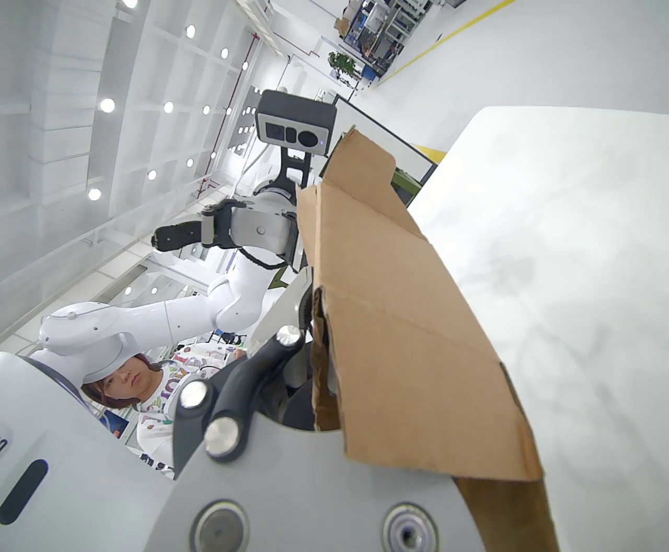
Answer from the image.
### Under 0.1 meters from the camera, the cardboard at (x=397, y=323)?
yep

### does the spot at pixel (x=55, y=238) sit further than 7 meters away from the lens
nope

### What's the camera depth reading for the spot at pixel (x=433, y=128)? Round it.
1.82 meters

### Which is closest to the camera between the spot at pixel (x=383, y=361) and the spot at pixel (x=94, y=202)?
the spot at pixel (x=383, y=361)

### distance from camera to the spot at pixel (x=542, y=190)? Round it.
0.28 meters

### Distance of the spot at pixel (x=186, y=70) from the lens? Round it.
4.60 meters

### Distance, the cardboard at (x=397, y=323) to the spot at pixel (x=186, y=70)? Round it.
6.51 meters

### Please tell me the depth of the spot at pixel (x=498, y=204) as seen from the camera. Round it.
0.33 meters

